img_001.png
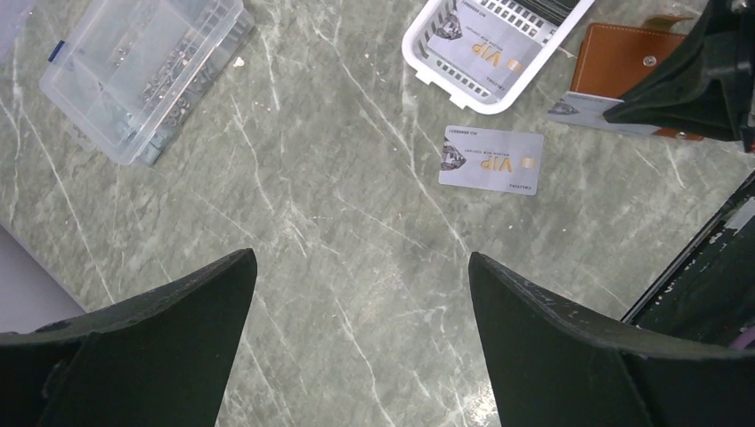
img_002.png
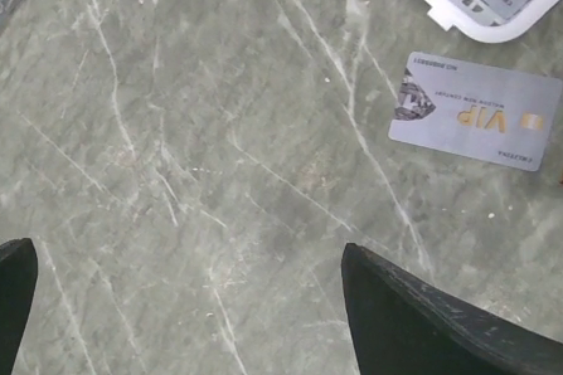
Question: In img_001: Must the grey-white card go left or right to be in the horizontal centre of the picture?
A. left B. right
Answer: A

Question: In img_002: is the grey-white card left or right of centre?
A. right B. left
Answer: A

